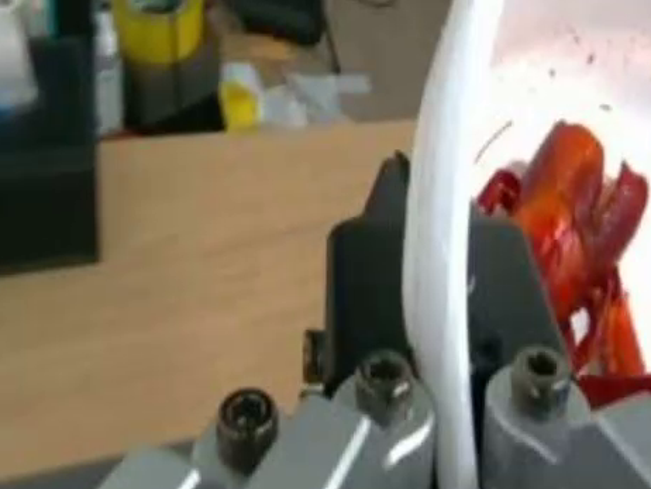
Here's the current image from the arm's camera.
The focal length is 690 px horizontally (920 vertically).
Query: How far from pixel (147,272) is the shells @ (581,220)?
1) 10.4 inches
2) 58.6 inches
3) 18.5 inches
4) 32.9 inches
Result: 3
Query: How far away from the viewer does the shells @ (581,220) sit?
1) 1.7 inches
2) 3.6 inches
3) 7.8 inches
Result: 3
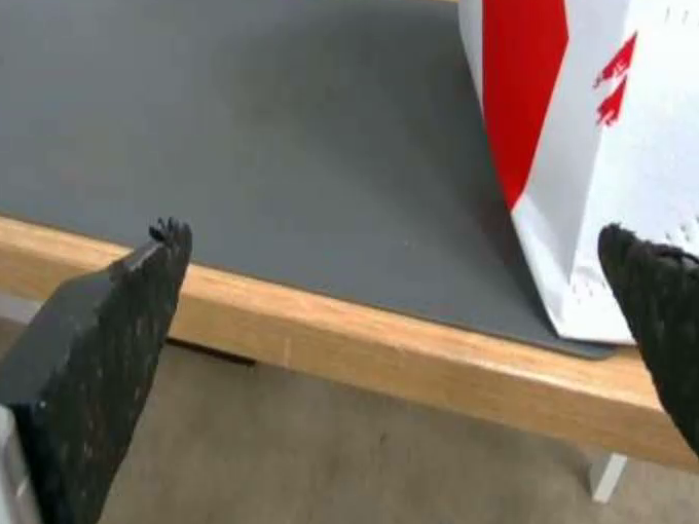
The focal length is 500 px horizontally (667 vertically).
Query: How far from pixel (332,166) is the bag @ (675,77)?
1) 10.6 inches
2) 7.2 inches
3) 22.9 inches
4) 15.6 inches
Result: 2
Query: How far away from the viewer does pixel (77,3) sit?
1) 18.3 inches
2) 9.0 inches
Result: 1
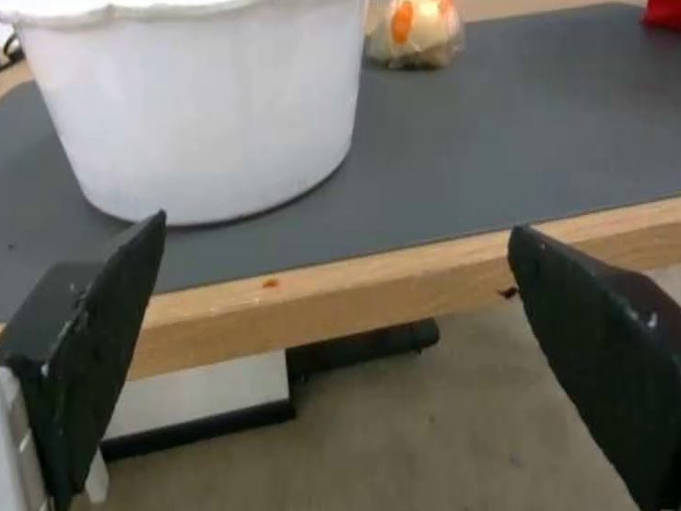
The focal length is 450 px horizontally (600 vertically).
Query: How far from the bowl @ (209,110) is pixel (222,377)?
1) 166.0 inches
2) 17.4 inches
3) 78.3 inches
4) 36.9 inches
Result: 4
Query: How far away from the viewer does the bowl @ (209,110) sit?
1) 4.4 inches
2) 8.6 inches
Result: 2
